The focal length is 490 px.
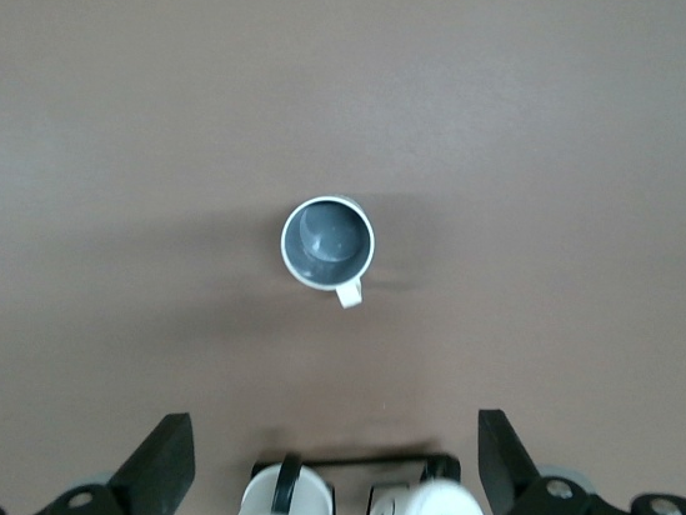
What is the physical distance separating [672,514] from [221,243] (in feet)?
1.589

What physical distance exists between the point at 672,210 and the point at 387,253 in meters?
0.311

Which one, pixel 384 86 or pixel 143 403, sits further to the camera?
pixel 143 403

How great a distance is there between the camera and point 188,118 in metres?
0.505

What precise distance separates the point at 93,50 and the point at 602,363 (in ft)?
2.109

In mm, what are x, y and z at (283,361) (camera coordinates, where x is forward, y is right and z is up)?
(553, -67, -117)

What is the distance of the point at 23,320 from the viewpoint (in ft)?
1.827

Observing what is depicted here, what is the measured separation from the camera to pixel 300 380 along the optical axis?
0.556 m

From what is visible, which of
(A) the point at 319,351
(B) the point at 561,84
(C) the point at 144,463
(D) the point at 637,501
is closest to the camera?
(D) the point at 637,501

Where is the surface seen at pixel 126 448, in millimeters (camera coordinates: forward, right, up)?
(580, -252, -222)

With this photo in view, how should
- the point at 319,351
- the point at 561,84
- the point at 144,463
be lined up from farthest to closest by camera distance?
the point at 319,351, the point at 561,84, the point at 144,463

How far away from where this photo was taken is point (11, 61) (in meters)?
0.502

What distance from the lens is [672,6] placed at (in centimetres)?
45.9

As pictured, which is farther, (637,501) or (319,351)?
(319,351)

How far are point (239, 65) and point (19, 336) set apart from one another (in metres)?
0.390

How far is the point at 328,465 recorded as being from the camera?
571mm

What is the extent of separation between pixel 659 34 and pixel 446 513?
1.675 feet

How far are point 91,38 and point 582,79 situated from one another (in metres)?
0.503

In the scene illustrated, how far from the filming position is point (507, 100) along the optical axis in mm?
485

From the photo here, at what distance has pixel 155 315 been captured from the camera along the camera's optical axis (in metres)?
0.549

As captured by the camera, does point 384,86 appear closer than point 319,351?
Yes

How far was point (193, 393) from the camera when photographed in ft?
1.852

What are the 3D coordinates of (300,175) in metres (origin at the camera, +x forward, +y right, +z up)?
(0.511, -0.044, 0.087)
